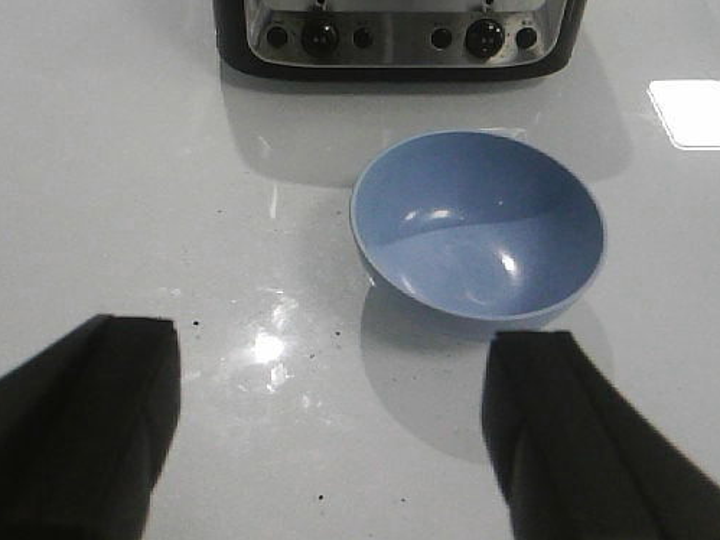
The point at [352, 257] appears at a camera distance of 42.7 centimetres.
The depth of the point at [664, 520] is 7.6 centimetres.
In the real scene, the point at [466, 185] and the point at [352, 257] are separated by 8.2 centimetres, point to point.
